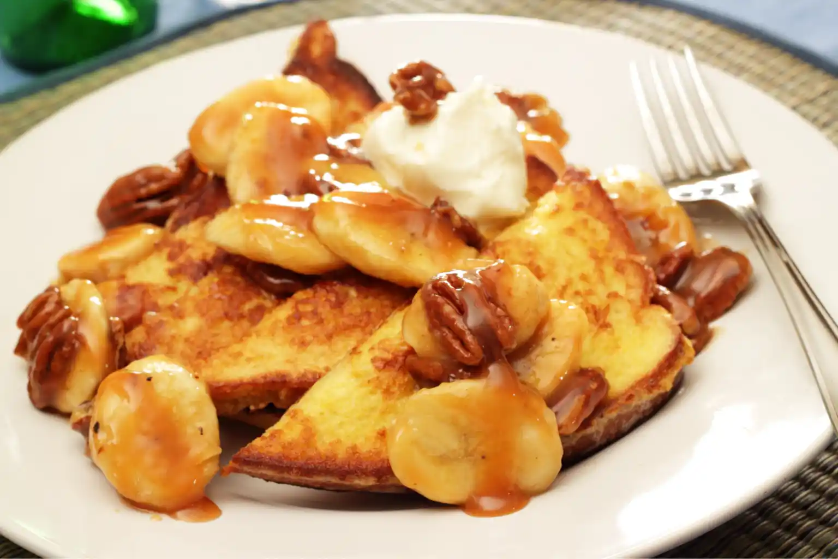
What's the distance from my viewpoint to the pecan half seen at (48, 345)?
Answer:
31.2 centimetres
what is distance of the banana slice seen at (474, 442) to the camera
Answer:
28.2 centimetres
Between the spot at pixel (552, 379) and the spot at pixel (196, 203), what's closest to the camera?
Answer:
the spot at pixel (552, 379)
How far back from the lens is the dessert portion?
Answer:
32.7 centimetres
So how far away from us is the french toast slice seen at (570, 274) in this picture?
Answer:
32.6 centimetres
